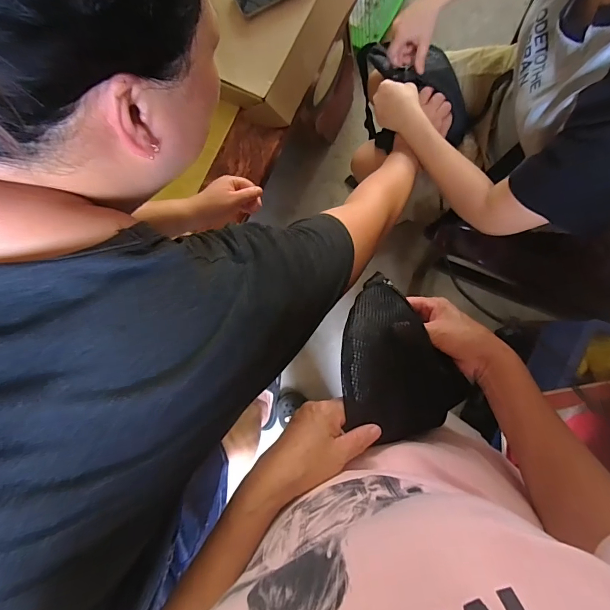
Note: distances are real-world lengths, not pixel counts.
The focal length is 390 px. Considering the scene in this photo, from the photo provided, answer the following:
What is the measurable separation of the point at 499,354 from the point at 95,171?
0.39 meters

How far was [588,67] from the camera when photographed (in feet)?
1.29

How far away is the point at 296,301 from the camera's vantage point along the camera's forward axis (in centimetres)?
34.0

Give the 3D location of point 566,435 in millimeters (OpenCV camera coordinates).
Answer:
(248, 121, 356)

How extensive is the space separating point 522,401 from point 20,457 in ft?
1.32

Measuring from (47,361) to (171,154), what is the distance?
0.516 feet

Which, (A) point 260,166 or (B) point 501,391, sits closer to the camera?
(B) point 501,391

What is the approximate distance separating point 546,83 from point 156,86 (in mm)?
499

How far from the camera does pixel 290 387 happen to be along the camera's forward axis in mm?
1268

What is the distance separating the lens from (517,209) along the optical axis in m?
0.51

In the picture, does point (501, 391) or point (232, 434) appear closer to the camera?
point (501, 391)

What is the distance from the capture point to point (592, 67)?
0.39 metres

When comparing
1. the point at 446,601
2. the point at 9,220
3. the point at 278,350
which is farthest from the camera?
the point at 278,350

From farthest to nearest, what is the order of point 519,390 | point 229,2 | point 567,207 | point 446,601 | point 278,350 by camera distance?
point 229,2 > point 567,207 > point 519,390 > point 278,350 > point 446,601

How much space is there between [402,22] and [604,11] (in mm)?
352

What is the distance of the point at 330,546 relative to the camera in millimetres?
235

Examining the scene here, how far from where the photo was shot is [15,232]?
222 millimetres

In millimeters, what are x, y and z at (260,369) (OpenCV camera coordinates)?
(-35, 51, 327)

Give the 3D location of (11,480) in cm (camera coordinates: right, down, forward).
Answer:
(-15.4, 9.1, 22.6)

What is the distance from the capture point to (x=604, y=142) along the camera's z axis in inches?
15.04

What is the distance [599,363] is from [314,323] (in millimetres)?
465

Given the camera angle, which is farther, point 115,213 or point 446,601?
point 115,213

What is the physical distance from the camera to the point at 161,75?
0.771 feet
